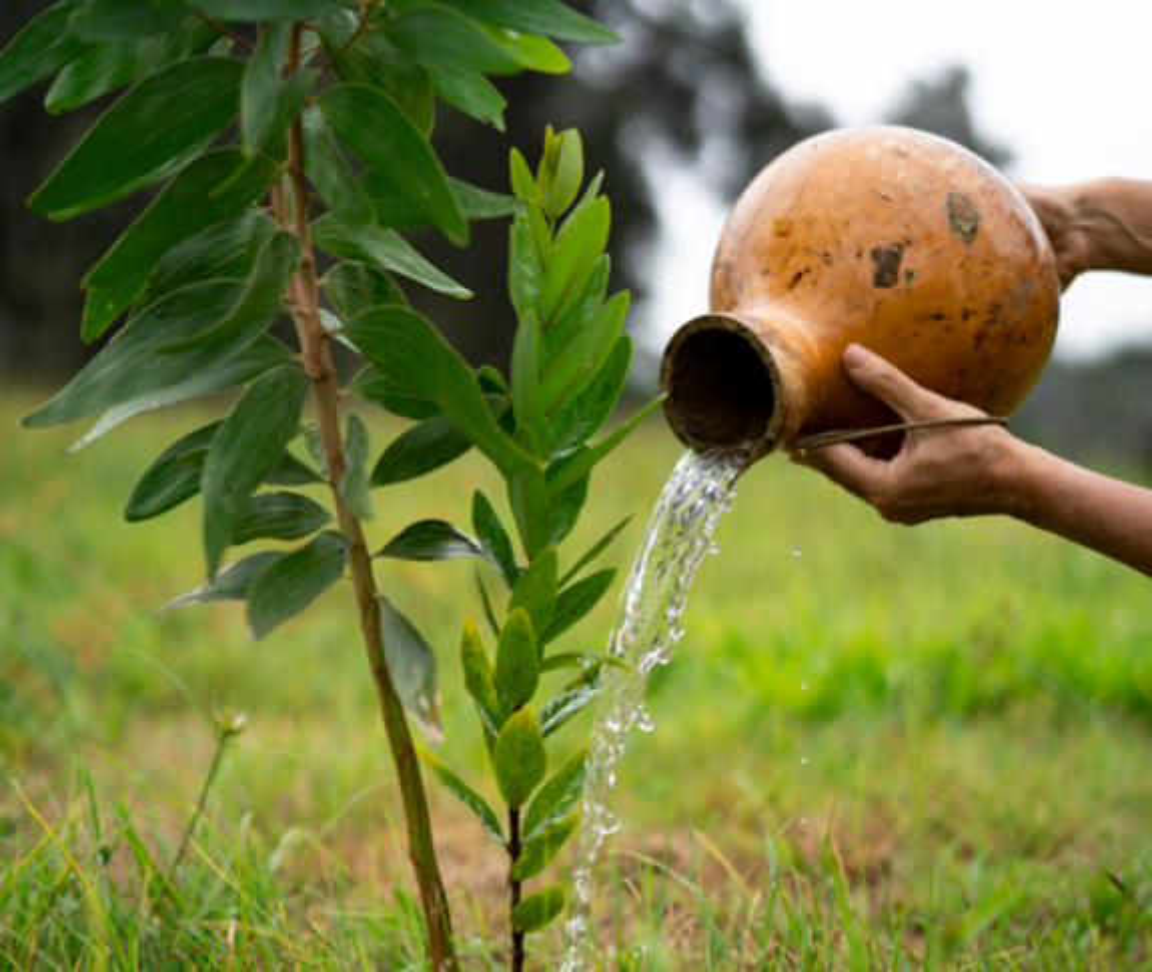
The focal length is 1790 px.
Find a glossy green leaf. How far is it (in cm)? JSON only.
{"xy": [143, 357], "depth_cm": 99.4}
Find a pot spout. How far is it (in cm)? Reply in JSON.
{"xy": [732, 385], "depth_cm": 129.6}
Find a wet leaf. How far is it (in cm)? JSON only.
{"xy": [295, 582], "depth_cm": 103.8}
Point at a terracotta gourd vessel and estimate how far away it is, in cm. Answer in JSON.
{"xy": [866, 287], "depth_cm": 125.4}
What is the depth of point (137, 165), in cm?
99.1
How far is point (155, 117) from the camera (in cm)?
97.8
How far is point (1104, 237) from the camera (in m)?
1.589
